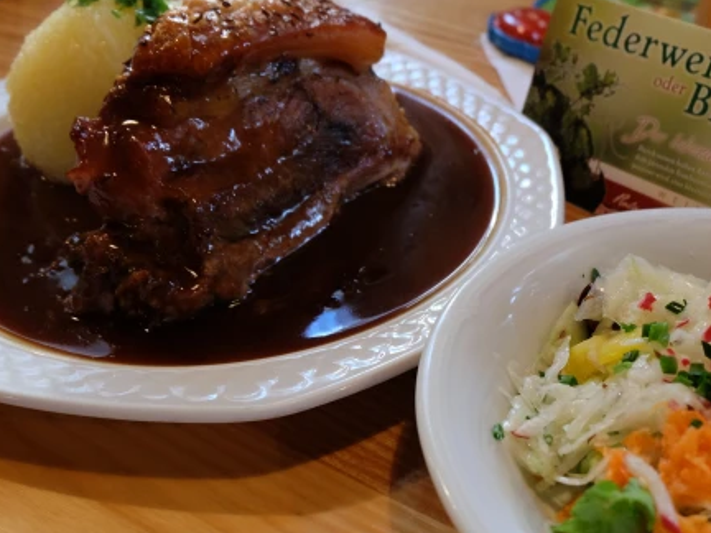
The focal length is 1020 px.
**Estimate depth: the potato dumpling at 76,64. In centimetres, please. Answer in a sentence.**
Seen from the camera, the potato dumpling at 76,64 lies at a depth of 42.3 centimetres.

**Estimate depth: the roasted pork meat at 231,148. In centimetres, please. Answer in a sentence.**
Seen from the camera, the roasted pork meat at 231,148 lies at a depth of 37.1 centimetres.

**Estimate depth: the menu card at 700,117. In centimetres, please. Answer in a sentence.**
Seen from the camera, the menu card at 700,117 lies at a depth of 38.8 centimetres.

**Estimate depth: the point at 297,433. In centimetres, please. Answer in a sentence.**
Seen from the camera, the point at 297,433 lies at a depth of 32.6 centimetres.

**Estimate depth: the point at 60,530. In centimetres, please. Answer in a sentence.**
Seen from the camera, the point at 60,530 lies at a depth of 29.4 centimetres.

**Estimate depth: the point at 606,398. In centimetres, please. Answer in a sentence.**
Seen from the camera, the point at 606,398 lies at a depth of 28.4 centimetres.

